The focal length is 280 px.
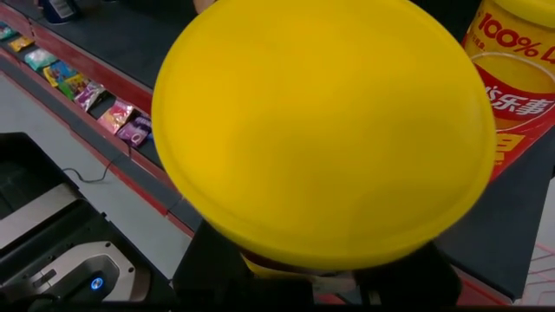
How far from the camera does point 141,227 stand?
4.014 feet

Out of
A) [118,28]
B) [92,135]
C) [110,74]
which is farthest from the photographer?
[92,135]

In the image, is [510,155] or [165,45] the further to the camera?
[165,45]

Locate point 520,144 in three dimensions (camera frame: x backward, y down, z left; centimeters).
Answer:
(-17.6, -0.7, -15.2)

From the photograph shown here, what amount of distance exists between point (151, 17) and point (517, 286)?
2.183ft

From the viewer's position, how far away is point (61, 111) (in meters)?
1.558

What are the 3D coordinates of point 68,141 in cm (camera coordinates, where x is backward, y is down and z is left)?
(-149.8, -7.6, 109.2)

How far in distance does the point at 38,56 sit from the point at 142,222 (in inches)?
31.36

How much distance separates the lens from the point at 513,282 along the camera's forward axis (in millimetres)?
231

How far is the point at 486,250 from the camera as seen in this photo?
24.6 cm

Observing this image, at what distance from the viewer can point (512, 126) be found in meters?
0.164

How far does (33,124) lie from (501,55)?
80.86 inches

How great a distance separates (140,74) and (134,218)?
0.991 metres

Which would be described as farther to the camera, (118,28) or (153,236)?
(153,236)

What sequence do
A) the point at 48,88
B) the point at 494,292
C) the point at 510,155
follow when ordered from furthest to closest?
1. the point at 48,88
2. the point at 494,292
3. the point at 510,155

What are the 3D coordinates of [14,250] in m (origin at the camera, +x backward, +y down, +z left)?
(-0.409, 0.136, 0.375)

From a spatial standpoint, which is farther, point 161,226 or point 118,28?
point 161,226

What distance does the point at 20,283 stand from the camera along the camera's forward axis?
0.388 meters

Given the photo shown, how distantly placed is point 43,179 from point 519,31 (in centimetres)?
62.4

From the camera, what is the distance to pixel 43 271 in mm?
396

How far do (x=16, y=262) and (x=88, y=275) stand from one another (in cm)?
10.4

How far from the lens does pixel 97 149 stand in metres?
1.401

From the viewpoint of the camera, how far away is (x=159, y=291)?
0.389 meters
